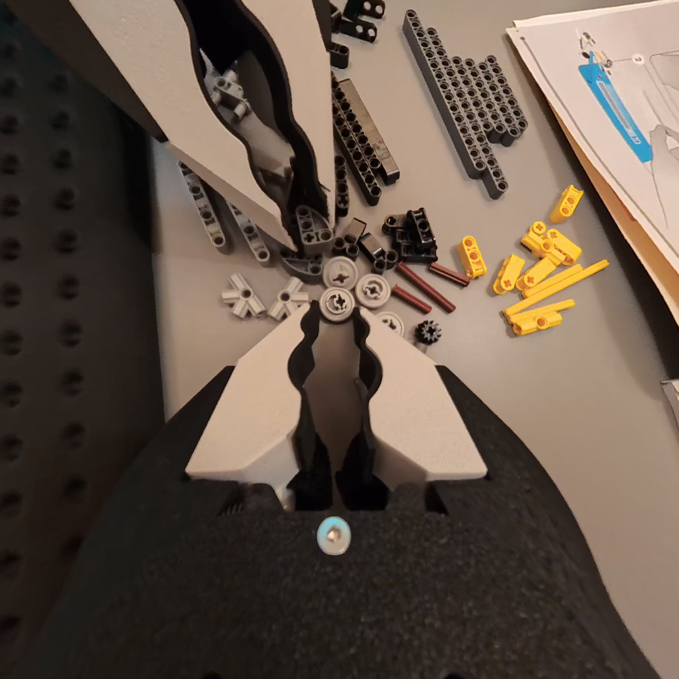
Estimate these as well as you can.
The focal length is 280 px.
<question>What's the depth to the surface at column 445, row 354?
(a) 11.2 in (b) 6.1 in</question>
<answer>(b)</answer>
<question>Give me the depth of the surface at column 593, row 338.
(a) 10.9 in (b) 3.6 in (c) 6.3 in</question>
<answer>(c)</answer>
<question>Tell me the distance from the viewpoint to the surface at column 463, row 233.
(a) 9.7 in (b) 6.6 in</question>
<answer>(b)</answer>
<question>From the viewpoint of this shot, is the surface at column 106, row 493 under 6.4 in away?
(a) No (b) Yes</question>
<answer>(b)</answer>
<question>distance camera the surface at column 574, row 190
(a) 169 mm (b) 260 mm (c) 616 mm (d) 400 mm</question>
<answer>(a)</answer>
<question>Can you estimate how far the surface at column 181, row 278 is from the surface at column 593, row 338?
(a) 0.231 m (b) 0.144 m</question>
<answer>(a)</answer>
